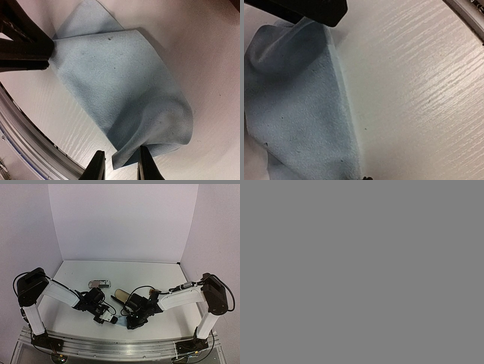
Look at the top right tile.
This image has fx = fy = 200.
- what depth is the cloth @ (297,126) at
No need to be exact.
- 11 centimeters
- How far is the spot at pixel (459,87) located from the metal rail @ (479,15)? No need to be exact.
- 5 centimeters
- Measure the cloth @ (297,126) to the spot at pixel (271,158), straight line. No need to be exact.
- 3 centimeters
